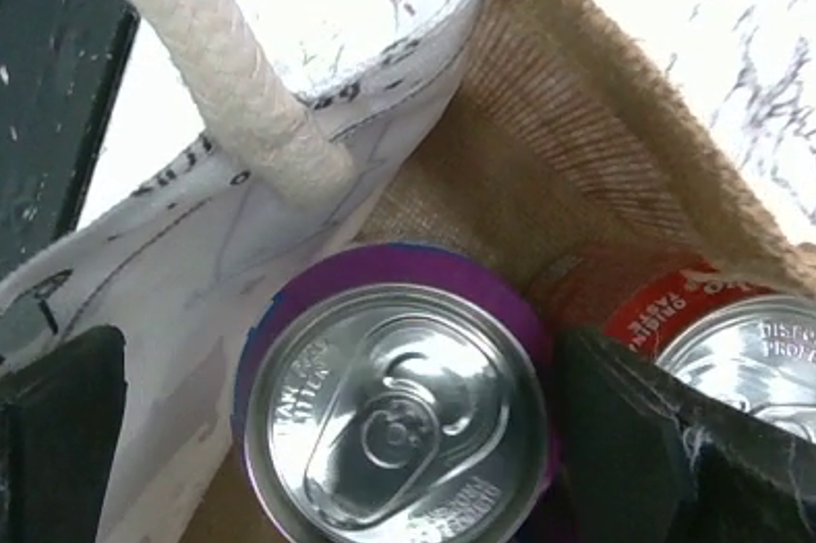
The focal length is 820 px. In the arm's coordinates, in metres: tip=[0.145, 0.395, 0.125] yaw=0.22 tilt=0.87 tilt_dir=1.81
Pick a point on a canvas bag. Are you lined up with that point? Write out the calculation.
Canvas bag: at (605, 148)
Where the gripper would land, going straight down: (339, 340)
Error right in the image ≈ 0.050 m
Error up in the image ≈ 0.035 m
Image right, in the arm's axes = (cos(yaw), sin(yaw)) = (cos(0.22), sin(0.22)) = (0.976, 0.218)
Image up, in the arm's axes = (-sin(yaw), cos(yaw)) = (-0.218, 0.976)
Move = error right × image right + error up × image up = 0.050 × (0.976, 0.218) + 0.035 × (-0.218, 0.976) = (0.041, 0.045) m
Goal = tip + move = (0.145, 0.395) + (0.041, 0.045) = (0.186, 0.440) m
Distance to move = √(0.041² + 0.045²) = 0.061 m
Lined up (within 0.02 m)? 0.061 ≥ 0.02, so no
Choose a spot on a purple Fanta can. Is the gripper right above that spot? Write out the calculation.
Purple Fanta can: at (394, 432)
Where the gripper would land, going straight down: (339, 340)
Error right in the image ≈ 0.010 m
Error up in the image ≈ -0.016 m
Image right, in the arm's axes = (cos(yaw), sin(yaw)) = (cos(0.22), sin(0.22)) = (0.976, 0.218)
Image up, in the arm's axes = (-sin(yaw), cos(yaw)) = (-0.218, 0.976)
Move = error right × image right + error up × image up = 0.010 × (0.976, 0.218) + (-0.016) × (-0.218, 0.976) = (0.013, -0.013) m
Goal = tip + move = (0.145, 0.395) + (0.013, -0.013) = (0.158, 0.382) m
Distance to move = √(0.013² + (-0.013)²) = 0.018 m
Lined up (within 0.02 m)? 0.018 < 0.02, so yes
